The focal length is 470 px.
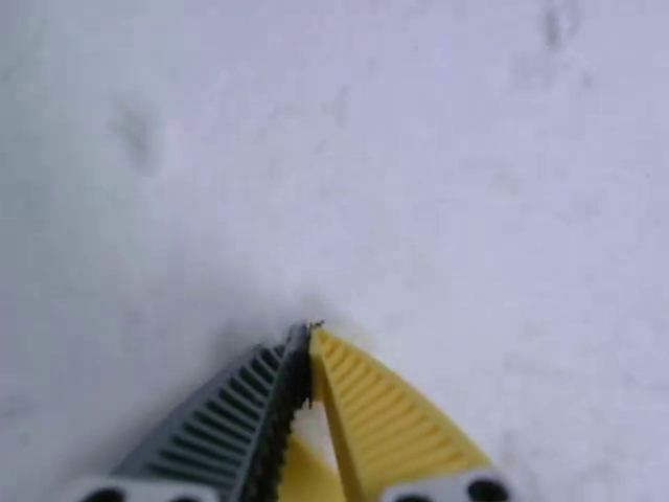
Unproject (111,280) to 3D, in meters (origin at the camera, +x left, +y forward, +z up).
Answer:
(0.056, 0.126, -0.009)

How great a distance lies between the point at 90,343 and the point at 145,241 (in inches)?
1.21

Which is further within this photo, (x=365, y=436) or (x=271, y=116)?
(x=271, y=116)

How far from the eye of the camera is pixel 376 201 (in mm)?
135

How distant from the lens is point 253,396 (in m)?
0.098

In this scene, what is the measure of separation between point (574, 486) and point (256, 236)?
122 millimetres

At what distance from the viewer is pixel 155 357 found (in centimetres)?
12.9

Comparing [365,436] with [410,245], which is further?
[410,245]

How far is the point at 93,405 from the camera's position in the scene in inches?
5.01

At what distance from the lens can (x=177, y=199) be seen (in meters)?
0.128

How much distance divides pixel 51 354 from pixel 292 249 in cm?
6.9

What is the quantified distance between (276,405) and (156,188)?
6.6 centimetres

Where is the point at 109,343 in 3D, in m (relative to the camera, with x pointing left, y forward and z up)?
(0.057, 0.127, -0.026)

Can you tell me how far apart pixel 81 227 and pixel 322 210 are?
0.209 ft

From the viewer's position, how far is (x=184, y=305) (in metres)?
0.129

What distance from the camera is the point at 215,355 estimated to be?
0.430 ft

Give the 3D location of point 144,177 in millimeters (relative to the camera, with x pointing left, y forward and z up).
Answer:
(48, 127, 18)

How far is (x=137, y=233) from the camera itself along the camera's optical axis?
0.416 feet

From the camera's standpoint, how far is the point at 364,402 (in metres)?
0.096

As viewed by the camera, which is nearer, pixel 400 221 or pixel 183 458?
pixel 183 458

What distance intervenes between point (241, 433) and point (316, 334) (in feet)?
0.117
